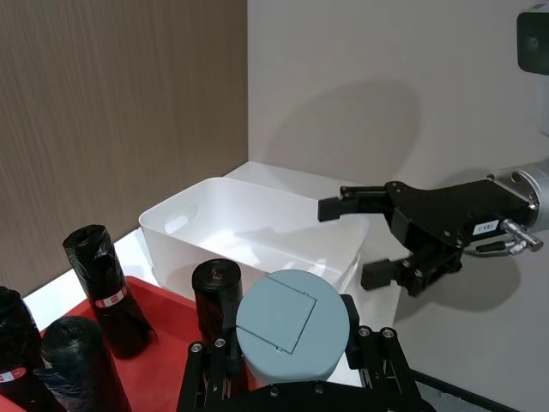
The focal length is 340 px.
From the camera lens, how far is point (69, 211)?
525 millimetres

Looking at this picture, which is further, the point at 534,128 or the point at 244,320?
the point at 534,128

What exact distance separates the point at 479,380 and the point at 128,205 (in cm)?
105.7

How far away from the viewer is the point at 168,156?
699mm

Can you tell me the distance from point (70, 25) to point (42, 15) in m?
0.038

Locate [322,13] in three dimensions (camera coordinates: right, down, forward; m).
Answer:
(0.103, -0.422, 0.752)

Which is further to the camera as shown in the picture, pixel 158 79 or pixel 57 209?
pixel 158 79

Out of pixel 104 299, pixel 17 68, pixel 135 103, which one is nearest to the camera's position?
pixel 104 299

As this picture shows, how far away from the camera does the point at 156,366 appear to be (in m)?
0.392

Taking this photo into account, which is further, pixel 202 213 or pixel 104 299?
pixel 202 213

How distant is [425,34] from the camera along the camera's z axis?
68.1cm

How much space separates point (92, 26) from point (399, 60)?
0.583 m

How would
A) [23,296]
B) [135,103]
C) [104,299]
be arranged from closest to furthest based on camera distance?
[104,299], [23,296], [135,103]

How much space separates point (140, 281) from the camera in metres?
0.424

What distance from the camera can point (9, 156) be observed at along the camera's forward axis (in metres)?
0.432

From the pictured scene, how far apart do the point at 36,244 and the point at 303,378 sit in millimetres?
500

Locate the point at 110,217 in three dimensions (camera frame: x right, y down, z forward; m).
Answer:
(-0.296, 0.028, 0.600)

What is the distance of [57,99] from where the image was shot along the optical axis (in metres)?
0.470

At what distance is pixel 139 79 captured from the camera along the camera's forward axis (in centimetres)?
58.8

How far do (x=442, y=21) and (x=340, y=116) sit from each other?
0.280 metres

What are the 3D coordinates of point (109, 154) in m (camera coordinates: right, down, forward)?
(-0.282, -0.080, 0.568)

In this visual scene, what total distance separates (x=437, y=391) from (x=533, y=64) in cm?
118.3

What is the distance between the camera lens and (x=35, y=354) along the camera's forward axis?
29.4 cm
